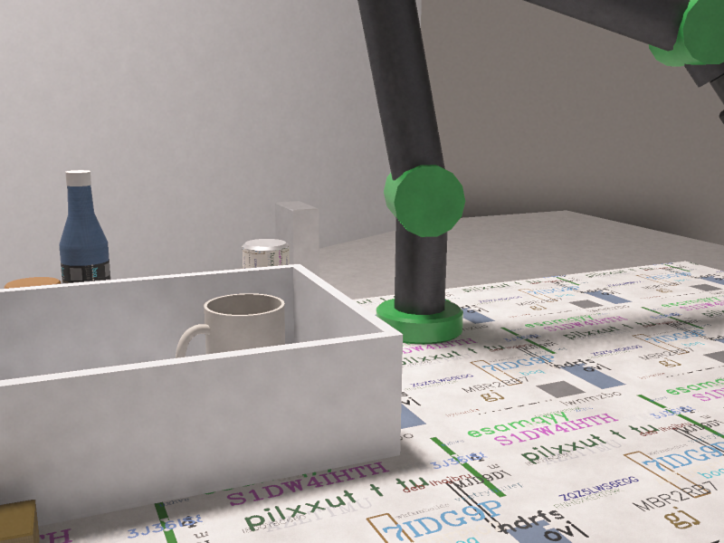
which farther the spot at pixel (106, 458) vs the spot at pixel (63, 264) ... the spot at pixel (63, 264)
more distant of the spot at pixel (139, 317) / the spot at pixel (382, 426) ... the spot at pixel (139, 317)
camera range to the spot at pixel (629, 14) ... 100.8 centimetres
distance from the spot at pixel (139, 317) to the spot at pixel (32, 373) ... 13.1 centimetres
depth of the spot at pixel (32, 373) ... 83.5 centimetres
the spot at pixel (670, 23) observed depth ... 102.3 centimetres
